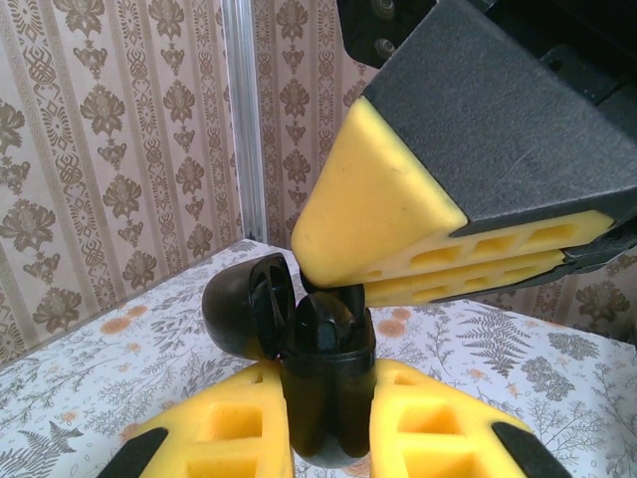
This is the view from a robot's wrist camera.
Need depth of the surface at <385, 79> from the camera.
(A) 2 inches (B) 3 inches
(B) 3 inches
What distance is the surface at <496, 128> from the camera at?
3 inches
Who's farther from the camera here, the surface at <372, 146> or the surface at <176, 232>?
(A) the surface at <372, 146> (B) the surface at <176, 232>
(B) the surface at <176, 232>
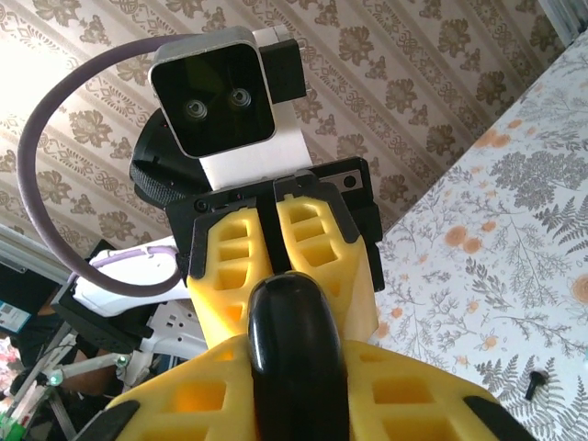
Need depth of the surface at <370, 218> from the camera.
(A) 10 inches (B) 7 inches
(B) 7 inches
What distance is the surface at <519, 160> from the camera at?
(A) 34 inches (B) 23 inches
(B) 23 inches
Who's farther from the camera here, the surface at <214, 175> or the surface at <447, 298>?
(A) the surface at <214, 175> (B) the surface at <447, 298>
(B) the surface at <447, 298>
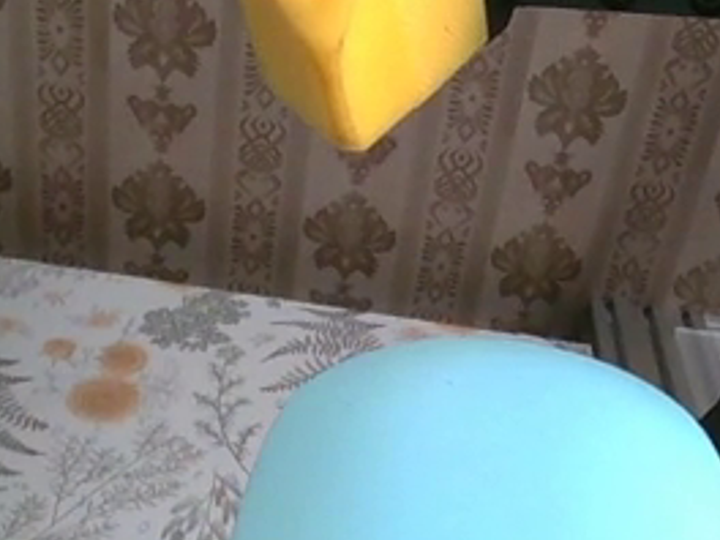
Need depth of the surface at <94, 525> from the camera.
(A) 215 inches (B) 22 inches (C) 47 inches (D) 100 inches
(B) 22 inches
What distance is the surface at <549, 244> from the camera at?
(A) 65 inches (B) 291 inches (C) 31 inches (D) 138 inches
(C) 31 inches
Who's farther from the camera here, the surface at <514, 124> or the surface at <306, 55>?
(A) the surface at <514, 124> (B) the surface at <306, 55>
(A) the surface at <514, 124>
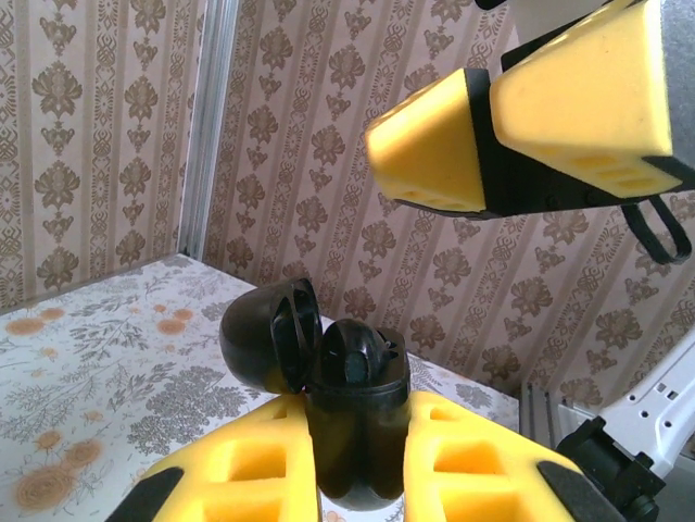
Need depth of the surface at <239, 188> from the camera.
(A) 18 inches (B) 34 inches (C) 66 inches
(B) 34 inches
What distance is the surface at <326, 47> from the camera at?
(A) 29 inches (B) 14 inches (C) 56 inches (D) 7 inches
(A) 29 inches
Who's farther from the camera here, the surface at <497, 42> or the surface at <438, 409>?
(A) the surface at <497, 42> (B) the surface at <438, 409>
(A) the surface at <497, 42>
